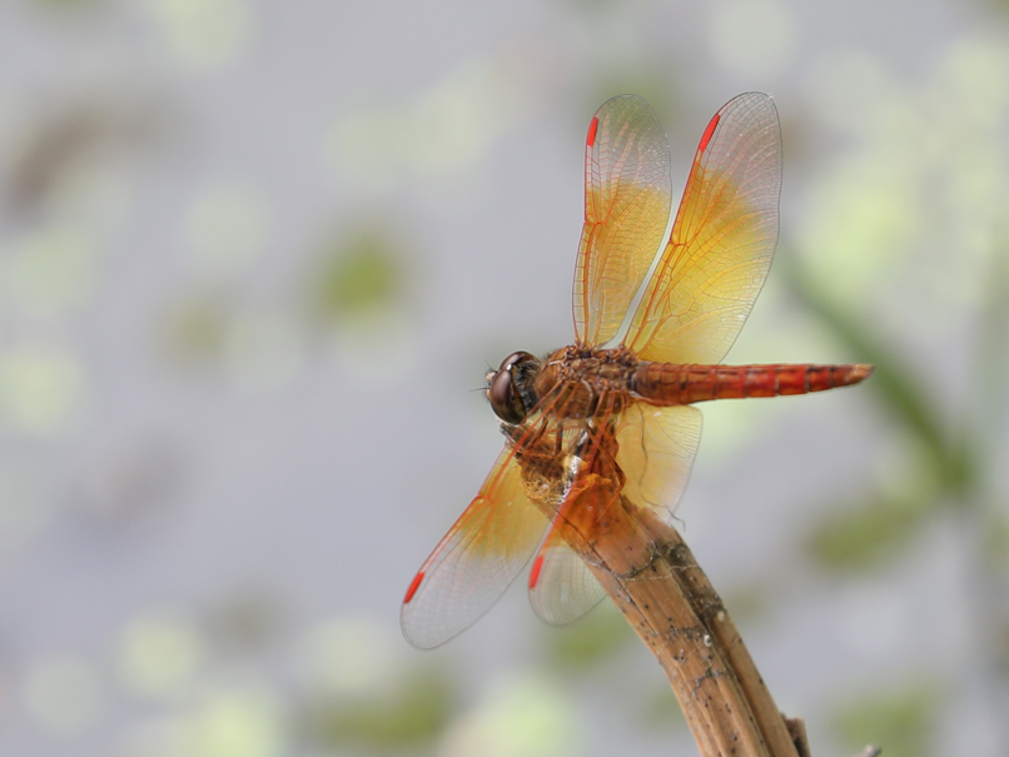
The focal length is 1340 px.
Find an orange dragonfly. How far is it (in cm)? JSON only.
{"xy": [624, 378], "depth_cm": 10.0}
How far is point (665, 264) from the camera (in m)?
0.108
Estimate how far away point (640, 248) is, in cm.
10.9
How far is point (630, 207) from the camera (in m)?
0.108
